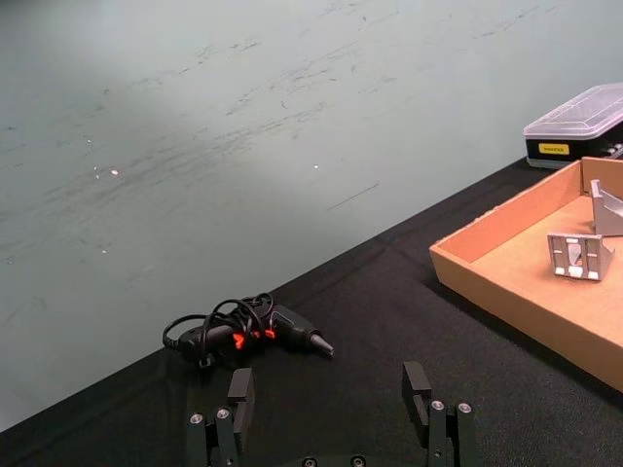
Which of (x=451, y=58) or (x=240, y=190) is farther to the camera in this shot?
(x=451, y=58)

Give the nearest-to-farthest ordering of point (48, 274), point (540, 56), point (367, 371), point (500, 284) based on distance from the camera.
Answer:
point (500, 284)
point (367, 371)
point (48, 274)
point (540, 56)

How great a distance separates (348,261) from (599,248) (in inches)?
9.70

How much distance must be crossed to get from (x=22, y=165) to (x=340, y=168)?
0.518 m

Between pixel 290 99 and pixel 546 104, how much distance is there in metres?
0.587

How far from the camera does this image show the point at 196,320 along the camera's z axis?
0.724 m

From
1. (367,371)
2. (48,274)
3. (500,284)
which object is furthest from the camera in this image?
(48,274)

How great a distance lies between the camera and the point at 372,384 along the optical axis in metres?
0.288

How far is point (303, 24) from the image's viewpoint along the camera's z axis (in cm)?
64.2

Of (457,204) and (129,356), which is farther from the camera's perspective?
(129,356)

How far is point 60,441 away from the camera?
355mm

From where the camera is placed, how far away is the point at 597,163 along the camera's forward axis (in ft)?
1.236

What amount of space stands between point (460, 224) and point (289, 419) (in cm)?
28.5

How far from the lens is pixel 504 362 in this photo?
263 mm

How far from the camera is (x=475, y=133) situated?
0.810 meters

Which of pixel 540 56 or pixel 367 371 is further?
pixel 540 56

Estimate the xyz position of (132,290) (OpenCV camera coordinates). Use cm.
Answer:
(-32.1, 11.2, 68.0)

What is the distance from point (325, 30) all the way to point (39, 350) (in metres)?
0.743

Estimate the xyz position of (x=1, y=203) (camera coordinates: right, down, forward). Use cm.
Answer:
(-47.7, -3.7, 58.1)

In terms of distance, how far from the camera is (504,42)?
2.509ft

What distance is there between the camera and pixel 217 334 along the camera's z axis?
14.01 inches

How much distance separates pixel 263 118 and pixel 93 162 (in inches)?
11.13

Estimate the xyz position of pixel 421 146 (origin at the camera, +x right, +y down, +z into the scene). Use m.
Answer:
(0.221, -0.165, 0.778)
